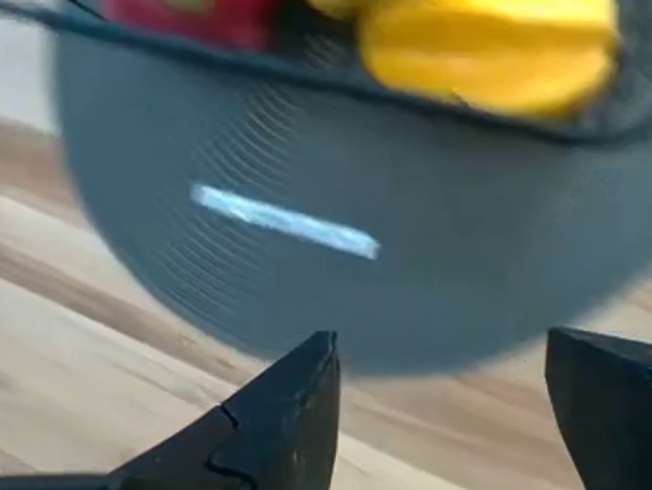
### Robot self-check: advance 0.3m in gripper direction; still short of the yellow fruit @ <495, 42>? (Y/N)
N.

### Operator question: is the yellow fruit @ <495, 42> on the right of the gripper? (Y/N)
Y.

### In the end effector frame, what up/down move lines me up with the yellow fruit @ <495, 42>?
0.052m up.

